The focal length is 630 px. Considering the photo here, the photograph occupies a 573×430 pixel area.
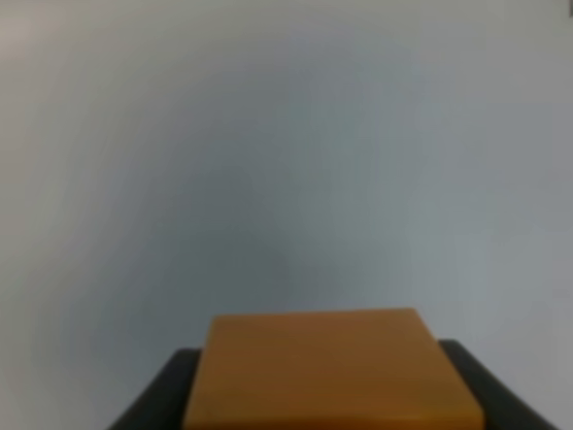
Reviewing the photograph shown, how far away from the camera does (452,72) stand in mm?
292

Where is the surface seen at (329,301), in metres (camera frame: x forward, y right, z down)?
(0.298, 0.020, 0.041)

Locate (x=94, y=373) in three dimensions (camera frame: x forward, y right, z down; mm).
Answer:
(263, -80, 66)

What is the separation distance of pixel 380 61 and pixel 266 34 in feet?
0.178

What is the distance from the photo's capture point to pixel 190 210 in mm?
262

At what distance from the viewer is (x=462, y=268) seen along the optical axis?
0.323 meters

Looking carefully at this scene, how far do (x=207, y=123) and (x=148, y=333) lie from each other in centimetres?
9.2

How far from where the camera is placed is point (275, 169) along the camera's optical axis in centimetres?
27.2

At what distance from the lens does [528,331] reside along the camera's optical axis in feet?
1.151

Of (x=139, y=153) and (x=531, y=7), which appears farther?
(x=531, y=7)

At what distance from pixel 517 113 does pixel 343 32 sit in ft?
0.342

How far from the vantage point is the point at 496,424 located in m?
0.101

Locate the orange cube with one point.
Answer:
(330, 378)

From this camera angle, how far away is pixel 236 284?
0.912 feet

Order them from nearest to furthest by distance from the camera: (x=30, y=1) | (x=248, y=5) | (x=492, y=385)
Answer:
1. (x=492, y=385)
2. (x=30, y=1)
3. (x=248, y=5)

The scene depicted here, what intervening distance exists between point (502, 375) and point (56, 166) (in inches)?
7.44

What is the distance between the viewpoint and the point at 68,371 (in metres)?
0.259

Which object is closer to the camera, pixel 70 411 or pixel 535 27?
pixel 70 411
